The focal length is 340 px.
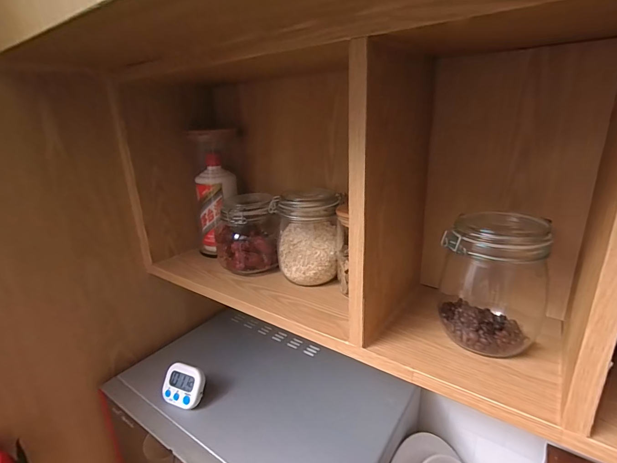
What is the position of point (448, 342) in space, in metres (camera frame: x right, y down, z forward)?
(0.160, 0.127, 0.389)

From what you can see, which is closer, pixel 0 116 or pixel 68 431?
pixel 0 116

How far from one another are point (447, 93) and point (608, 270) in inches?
10.92

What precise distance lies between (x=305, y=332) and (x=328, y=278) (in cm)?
11.6

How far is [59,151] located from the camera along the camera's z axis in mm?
493

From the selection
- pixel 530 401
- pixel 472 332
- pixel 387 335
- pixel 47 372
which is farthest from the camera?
pixel 47 372

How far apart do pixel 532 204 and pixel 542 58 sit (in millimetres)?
159

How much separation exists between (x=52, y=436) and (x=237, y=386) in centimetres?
29.9

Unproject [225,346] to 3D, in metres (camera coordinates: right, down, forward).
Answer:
(-0.159, 0.219, 0.648)

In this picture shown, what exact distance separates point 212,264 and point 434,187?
404 mm

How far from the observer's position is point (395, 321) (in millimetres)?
429

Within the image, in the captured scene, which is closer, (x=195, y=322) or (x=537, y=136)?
(x=537, y=136)

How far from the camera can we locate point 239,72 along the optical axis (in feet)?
1.92

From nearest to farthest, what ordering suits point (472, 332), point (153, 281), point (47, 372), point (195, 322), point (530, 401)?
point (530, 401) → point (472, 332) → point (47, 372) → point (153, 281) → point (195, 322)

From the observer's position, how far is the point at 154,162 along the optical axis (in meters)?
0.59

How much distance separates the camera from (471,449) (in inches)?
22.66

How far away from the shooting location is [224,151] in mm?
637

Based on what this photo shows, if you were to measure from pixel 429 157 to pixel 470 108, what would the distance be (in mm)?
76

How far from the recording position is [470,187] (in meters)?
0.45

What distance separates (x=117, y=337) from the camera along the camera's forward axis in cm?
60.9

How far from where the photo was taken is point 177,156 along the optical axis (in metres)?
0.63

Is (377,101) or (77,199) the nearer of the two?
(377,101)

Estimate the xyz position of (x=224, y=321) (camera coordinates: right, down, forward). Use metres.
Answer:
(-0.182, 0.193, 0.732)
